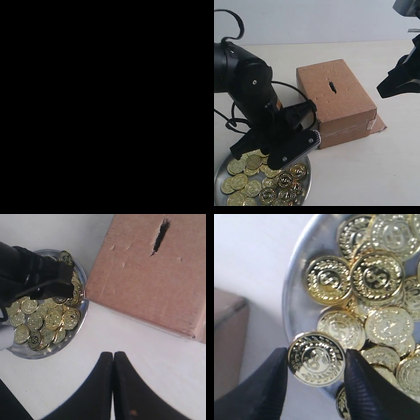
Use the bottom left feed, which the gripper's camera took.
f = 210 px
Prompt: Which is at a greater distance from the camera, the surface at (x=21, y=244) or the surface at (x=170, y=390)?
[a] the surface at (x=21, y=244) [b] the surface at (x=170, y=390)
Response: a

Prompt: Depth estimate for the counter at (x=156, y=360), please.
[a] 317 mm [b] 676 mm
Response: a

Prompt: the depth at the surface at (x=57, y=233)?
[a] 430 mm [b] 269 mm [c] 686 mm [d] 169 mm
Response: a

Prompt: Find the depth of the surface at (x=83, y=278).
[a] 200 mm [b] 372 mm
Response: b

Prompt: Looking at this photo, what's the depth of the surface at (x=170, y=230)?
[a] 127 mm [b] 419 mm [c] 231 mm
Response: c

